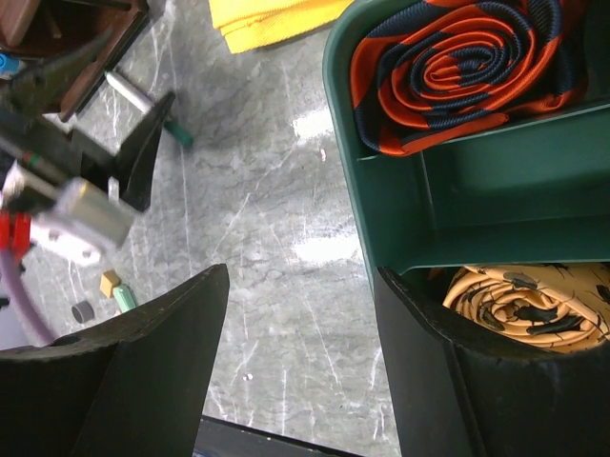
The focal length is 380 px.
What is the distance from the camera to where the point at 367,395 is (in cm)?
32.5

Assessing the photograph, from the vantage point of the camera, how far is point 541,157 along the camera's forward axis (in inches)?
7.92

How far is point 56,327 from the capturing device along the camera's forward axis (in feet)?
2.234

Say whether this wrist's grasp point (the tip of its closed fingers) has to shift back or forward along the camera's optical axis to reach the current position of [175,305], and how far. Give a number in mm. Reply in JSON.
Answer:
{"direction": "back", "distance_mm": 50}

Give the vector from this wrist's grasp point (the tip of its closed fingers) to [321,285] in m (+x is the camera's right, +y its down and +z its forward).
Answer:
(0.013, 0.031, 0.165)

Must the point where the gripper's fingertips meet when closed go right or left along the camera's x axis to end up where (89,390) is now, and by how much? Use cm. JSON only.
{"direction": "left", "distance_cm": 3.0}

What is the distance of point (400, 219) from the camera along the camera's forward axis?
21.1 cm

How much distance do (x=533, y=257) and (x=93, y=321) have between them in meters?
0.625

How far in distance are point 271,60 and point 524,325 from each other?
239 mm

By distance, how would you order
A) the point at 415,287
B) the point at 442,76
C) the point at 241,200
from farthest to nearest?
the point at 241,200 → the point at 415,287 → the point at 442,76

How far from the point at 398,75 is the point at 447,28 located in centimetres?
2.9

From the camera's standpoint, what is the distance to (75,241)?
0.208 m

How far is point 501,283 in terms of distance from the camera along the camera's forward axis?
18.7 cm

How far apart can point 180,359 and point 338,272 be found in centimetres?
21.2

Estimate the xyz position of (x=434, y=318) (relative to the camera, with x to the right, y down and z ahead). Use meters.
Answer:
(0.029, 0.022, 0.089)

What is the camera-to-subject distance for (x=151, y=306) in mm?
99

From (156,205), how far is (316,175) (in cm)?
20.9

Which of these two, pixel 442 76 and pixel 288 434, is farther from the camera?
pixel 288 434

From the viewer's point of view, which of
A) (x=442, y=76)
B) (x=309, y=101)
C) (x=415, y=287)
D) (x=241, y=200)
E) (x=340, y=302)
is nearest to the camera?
(x=442, y=76)

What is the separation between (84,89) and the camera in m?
0.388

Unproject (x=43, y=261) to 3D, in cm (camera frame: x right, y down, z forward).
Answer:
(-45.1, 5.8, 62.3)

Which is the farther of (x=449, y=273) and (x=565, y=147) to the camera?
(x=449, y=273)

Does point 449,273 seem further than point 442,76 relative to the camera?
Yes

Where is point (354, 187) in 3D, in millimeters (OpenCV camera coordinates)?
(20, -19, 176)

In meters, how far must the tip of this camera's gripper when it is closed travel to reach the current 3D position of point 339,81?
0.089

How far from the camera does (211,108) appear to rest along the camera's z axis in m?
0.321

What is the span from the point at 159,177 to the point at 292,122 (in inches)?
7.08
